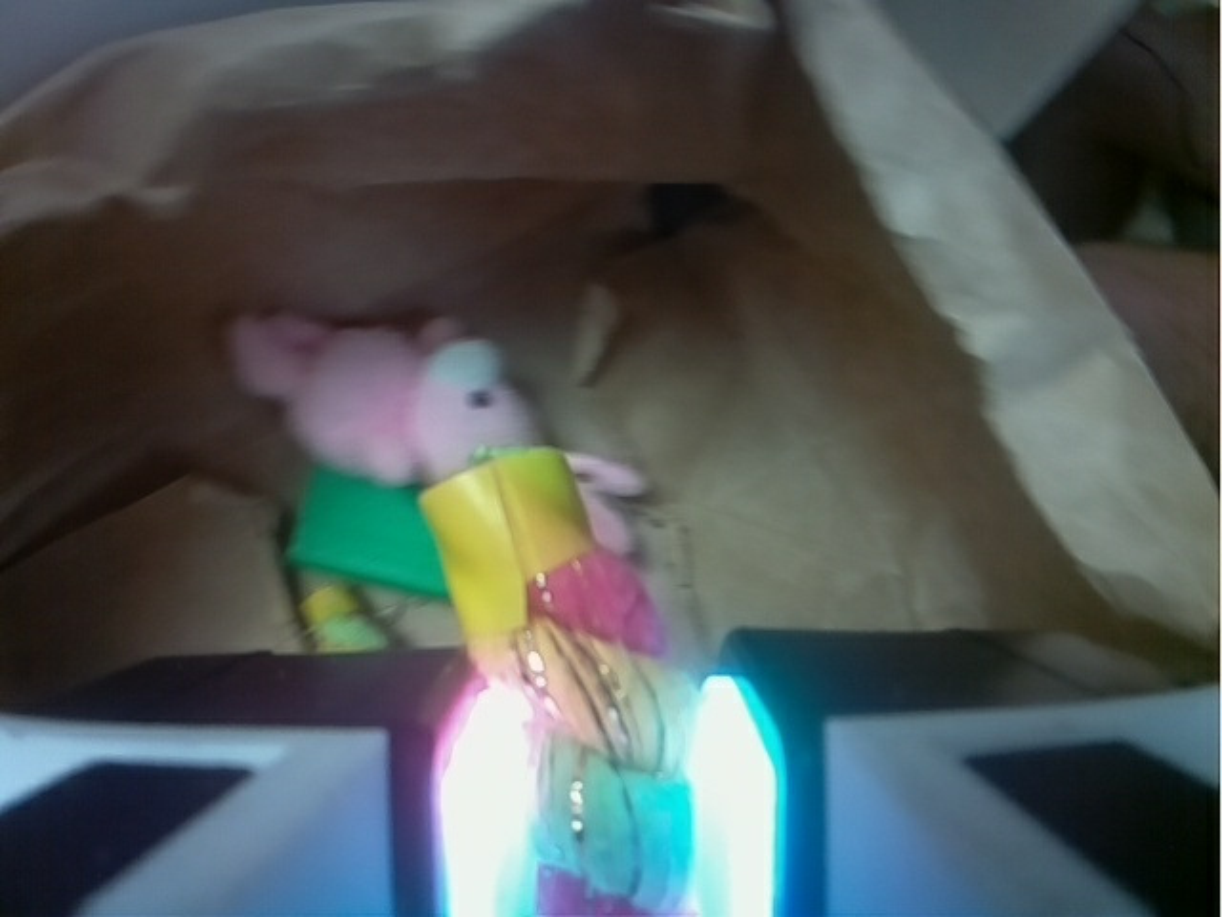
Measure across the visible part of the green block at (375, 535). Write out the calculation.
Real size ≈ 2.7 cm
Edges: (366, 581), (386, 488)
Apparent size = sqrt((386 - 366)^2 + (581 - 488)^2) = 95 px
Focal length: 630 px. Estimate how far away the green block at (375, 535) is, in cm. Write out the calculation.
Depth = focal length * real size / apparent size = 630 * 2.7 / 95 = 17.9 cm
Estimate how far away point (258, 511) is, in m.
0.196
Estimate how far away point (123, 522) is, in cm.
19.1
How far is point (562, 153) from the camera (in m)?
0.138
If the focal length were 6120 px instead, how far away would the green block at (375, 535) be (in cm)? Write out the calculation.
Depth = focal length * real size / apparent size = 6120 * 2.7 / 95 = 173.9 cm
